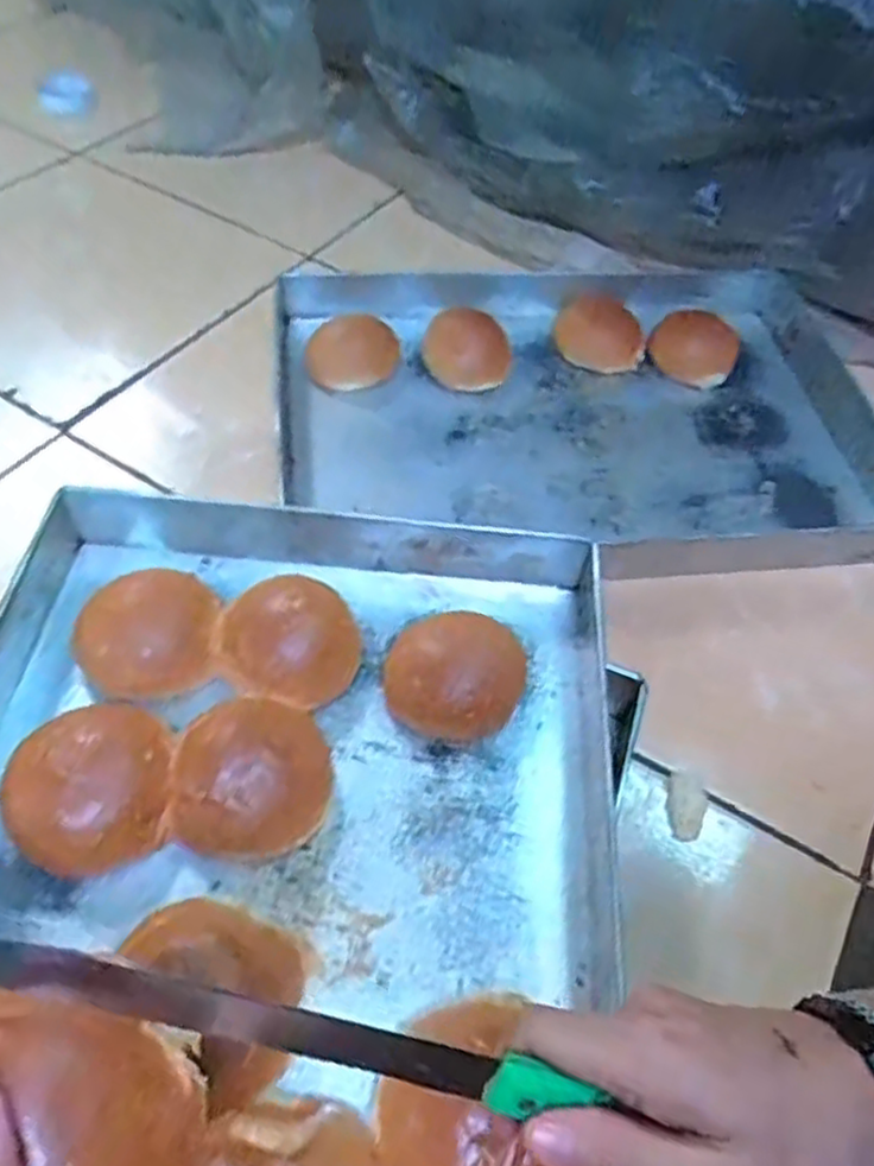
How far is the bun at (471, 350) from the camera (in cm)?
91.5
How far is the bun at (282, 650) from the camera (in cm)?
59.0
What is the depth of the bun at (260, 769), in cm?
53.0
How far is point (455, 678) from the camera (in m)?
0.553
